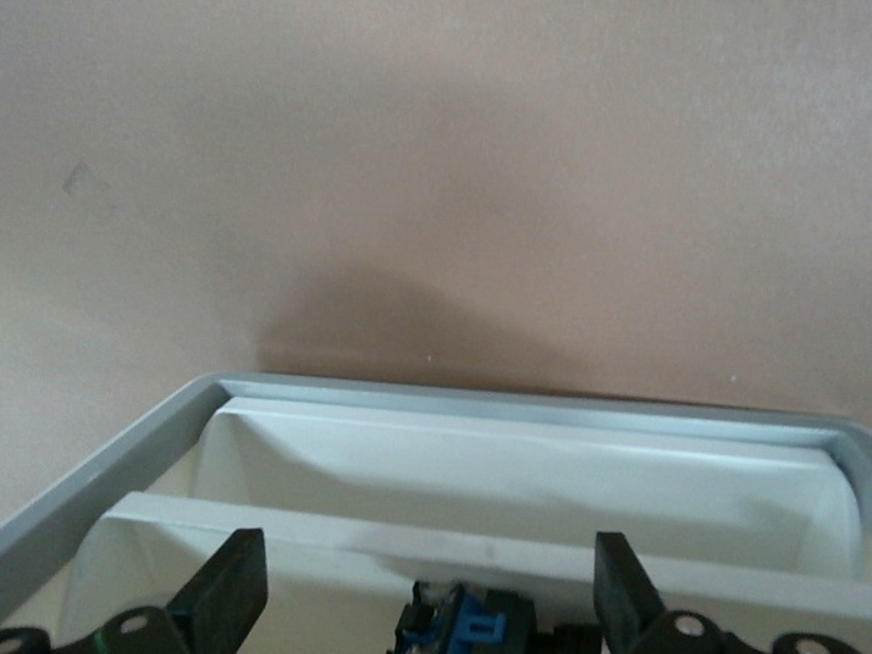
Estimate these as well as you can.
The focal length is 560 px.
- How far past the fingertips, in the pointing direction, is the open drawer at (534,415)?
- 6.6 cm
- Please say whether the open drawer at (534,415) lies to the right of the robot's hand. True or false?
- true
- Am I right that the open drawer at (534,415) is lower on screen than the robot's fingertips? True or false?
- false
